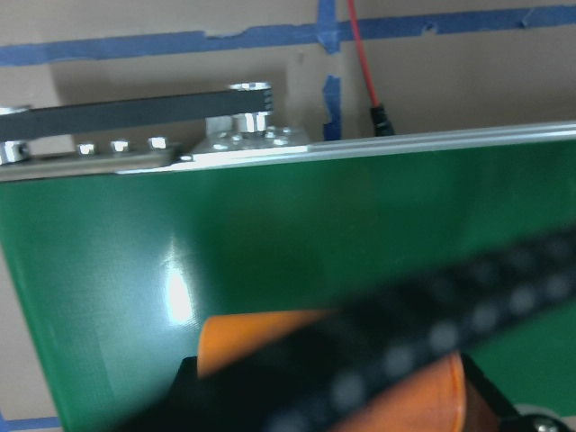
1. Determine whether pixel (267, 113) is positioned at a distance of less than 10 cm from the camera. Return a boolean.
False
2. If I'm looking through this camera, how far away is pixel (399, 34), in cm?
21.5 cm
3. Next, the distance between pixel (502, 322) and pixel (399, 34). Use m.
0.148 m
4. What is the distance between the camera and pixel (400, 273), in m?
0.178 m
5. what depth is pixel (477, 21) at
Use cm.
21.5 cm
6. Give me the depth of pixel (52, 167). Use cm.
15.8 cm
